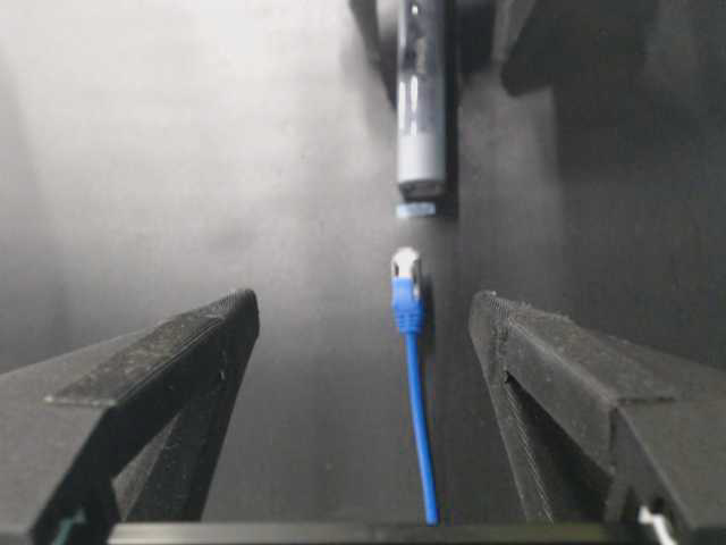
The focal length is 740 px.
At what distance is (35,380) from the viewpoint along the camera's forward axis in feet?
0.310

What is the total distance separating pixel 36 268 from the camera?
0.357 m

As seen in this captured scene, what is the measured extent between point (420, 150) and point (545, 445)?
0.226m

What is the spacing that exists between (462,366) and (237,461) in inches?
4.10

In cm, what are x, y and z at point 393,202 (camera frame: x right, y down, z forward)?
(1.6, -3.7, 34.1)

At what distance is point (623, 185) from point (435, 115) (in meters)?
0.090

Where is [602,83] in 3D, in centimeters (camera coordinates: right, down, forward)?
(11.4, -9.3, 34.4)

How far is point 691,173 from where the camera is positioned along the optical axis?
32.6 centimetres

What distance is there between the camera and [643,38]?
34.8 centimetres

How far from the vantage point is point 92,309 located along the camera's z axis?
1.136 feet

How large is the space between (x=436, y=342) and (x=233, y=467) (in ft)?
0.335

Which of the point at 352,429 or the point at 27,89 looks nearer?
the point at 352,429

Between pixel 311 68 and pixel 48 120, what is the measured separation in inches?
5.52

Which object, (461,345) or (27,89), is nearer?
(461,345)

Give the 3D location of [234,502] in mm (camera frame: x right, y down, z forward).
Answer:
(-52, 92, 310)

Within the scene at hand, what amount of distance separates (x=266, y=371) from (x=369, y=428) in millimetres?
52

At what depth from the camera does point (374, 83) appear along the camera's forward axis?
1.187 ft

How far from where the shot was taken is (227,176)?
1.172 feet

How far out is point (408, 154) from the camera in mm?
335

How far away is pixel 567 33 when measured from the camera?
1.163 feet
